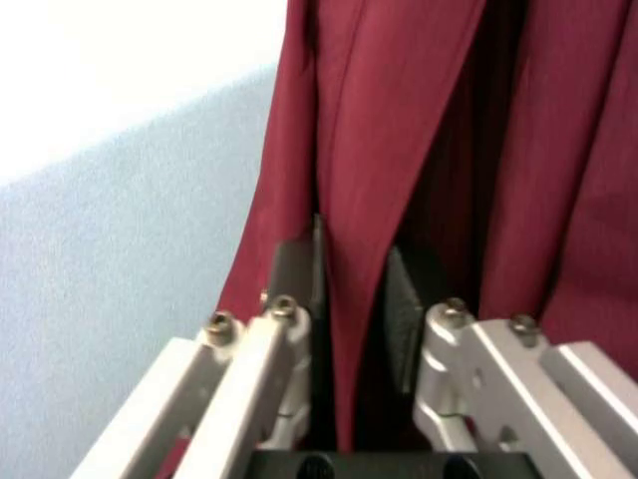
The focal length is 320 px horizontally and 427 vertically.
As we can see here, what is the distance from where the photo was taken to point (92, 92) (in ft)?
1.750

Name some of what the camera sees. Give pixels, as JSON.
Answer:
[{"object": "red garment", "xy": [399, 131]}]

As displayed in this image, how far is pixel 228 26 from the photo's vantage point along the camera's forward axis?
1.942ft

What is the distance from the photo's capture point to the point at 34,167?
41.2cm

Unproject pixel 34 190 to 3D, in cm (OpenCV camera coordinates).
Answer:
(-36.2, -5.0, 41.2)

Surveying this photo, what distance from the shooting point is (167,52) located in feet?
1.848

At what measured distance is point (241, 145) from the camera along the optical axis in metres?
0.491

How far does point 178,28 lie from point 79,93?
18.1cm

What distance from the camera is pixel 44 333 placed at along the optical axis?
0.426 m

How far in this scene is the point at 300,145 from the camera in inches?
5.36

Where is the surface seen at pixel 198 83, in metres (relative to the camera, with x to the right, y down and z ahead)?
(-0.171, -0.172, 0.468)

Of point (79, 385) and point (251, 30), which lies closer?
point (79, 385)

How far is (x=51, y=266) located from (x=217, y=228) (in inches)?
8.42

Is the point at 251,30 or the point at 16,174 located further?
the point at 251,30

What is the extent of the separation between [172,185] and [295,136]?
1.256 feet

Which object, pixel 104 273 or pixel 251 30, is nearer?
pixel 104 273

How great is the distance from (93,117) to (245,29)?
28.8 centimetres

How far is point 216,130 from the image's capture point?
0.477 m
